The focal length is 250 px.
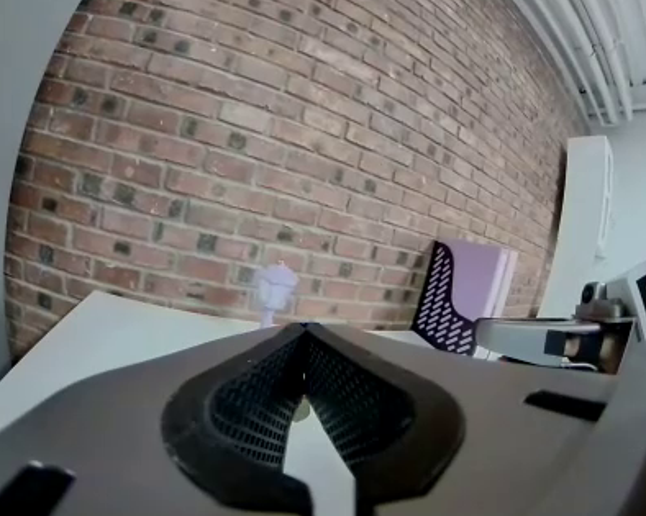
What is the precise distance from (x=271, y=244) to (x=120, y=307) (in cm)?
36.4

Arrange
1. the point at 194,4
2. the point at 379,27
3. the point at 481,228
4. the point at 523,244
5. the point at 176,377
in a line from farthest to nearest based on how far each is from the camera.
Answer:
the point at 523,244, the point at 481,228, the point at 379,27, the point at 194,4, the point at 176,377

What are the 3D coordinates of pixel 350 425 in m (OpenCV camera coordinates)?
(0.011, 0.063, 0.089)

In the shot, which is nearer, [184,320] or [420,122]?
[184,320]

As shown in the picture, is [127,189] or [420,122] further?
[420,122]

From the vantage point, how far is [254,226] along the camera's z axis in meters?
0.552

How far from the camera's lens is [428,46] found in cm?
61.2

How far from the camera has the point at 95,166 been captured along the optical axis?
14.52 inches

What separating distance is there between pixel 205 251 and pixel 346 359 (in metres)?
0.509

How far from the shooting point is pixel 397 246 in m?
0.746

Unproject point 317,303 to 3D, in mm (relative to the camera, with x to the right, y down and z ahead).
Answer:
(-15, 124, 680)

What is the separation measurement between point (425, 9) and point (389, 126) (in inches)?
20.75

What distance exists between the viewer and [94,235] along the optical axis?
16.07 inches

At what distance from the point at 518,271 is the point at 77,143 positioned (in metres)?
1.807

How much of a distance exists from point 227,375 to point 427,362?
0.069 m

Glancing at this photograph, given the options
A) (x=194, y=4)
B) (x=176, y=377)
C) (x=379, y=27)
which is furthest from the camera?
(x=379, y=27)

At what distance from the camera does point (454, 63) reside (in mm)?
675

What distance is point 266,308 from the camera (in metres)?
0.465

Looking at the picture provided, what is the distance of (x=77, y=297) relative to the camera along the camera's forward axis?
1.391 ft

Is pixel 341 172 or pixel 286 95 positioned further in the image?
pixel 341 172

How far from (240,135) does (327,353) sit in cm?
51.8

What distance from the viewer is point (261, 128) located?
19.31 inches

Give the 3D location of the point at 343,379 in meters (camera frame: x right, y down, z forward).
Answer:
(0.008, 0.045, 0.092)
